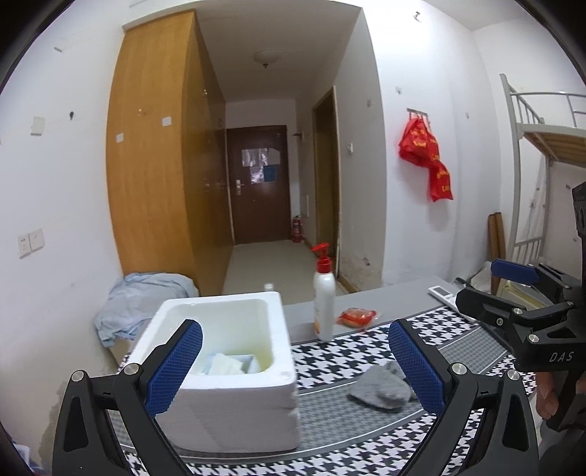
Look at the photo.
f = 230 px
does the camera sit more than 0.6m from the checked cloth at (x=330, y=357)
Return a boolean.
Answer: false
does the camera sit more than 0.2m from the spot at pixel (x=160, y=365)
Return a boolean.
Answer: false
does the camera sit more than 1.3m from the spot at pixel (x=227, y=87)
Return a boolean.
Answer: true
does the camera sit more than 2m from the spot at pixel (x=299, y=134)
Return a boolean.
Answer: true
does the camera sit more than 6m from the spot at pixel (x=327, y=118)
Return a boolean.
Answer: false
